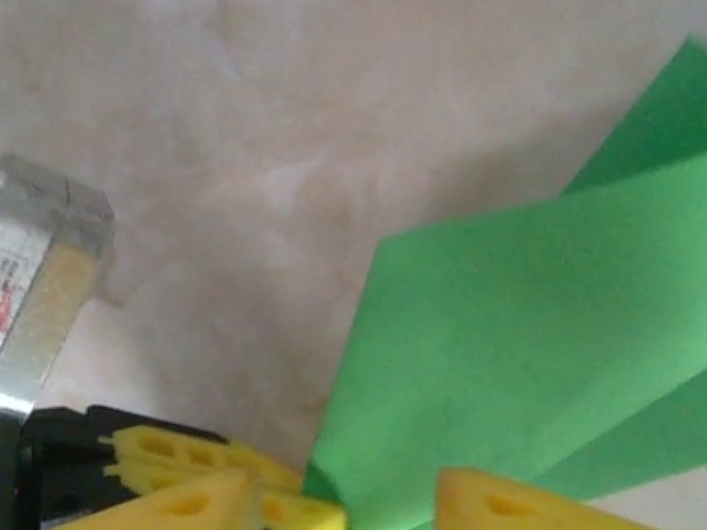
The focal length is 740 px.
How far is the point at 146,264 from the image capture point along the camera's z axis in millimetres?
241

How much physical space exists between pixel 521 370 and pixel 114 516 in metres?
0.097

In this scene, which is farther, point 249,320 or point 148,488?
point 249,320

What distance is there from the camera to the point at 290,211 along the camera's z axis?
0.207 m

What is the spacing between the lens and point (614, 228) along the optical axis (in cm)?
13.5

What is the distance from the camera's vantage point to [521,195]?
169 millimetres

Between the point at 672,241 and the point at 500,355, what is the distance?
1.70 inches

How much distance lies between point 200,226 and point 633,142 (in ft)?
0.427

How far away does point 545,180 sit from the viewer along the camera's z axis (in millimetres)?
166

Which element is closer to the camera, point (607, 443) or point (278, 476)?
point (607, 443)

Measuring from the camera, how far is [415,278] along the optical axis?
0.169 m

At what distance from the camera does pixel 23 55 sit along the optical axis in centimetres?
28.0

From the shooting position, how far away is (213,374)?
0.225m

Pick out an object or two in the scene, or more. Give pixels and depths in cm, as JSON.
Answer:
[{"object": "white bracket", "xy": [0, 284], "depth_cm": 12.8}]

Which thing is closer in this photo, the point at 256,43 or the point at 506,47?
the point at 506,47

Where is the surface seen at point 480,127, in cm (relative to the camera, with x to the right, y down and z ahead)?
(3.0, -3.3, 17.4)

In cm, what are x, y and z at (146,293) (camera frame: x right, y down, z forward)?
(-6.8, 0.9, 24.2)

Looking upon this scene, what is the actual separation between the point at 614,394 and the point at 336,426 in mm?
71
